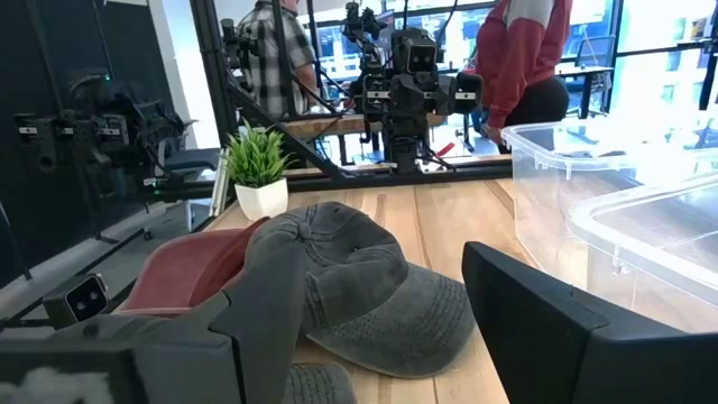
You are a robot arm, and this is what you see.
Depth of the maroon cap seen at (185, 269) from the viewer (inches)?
~17.9 in
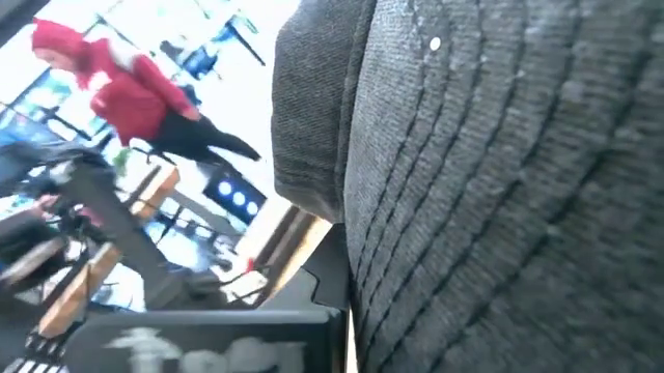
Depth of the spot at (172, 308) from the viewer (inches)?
~19.3 in
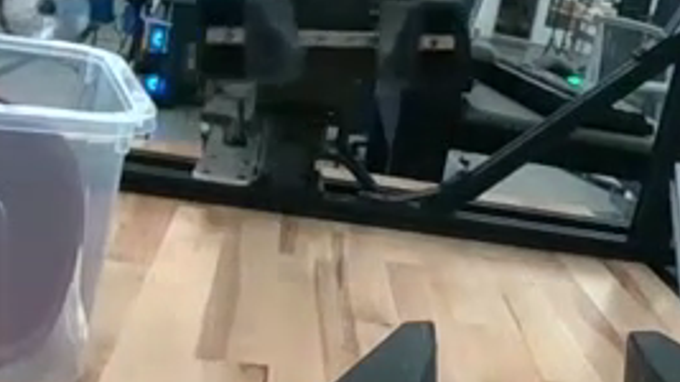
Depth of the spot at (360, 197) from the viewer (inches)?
~30.3 in
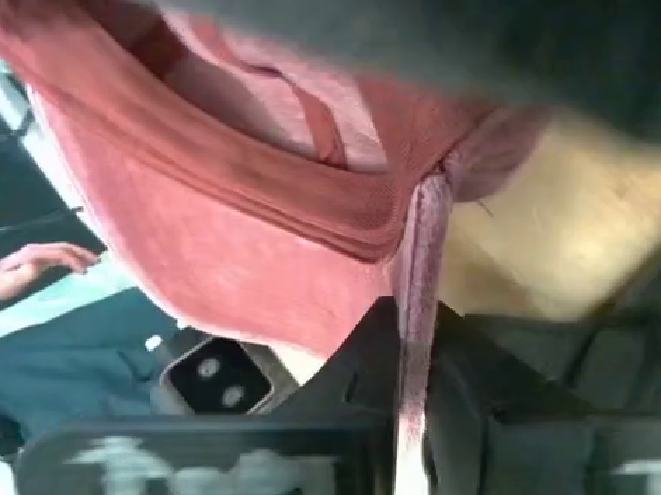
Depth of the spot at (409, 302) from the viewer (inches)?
~3.4 in
